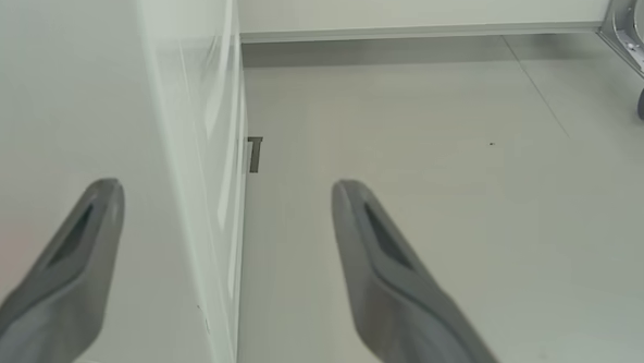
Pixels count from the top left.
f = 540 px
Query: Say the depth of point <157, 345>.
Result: 0.347 meters
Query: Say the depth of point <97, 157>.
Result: 0.236 meters
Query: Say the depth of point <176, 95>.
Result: 0.248 meters
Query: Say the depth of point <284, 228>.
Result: 0.646 meters
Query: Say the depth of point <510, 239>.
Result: 0.658 meters
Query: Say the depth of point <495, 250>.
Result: 0.644 meters
